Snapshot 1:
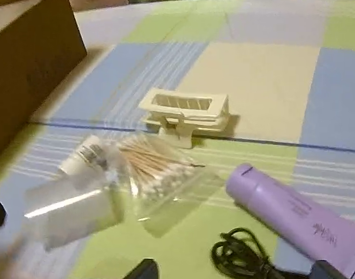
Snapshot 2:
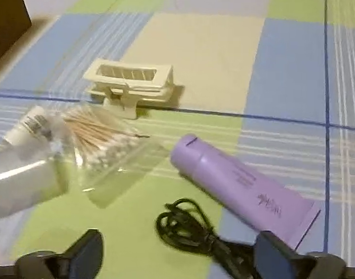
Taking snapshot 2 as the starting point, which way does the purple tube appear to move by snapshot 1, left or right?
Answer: Right
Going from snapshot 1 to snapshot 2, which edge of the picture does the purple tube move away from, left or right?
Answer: Right
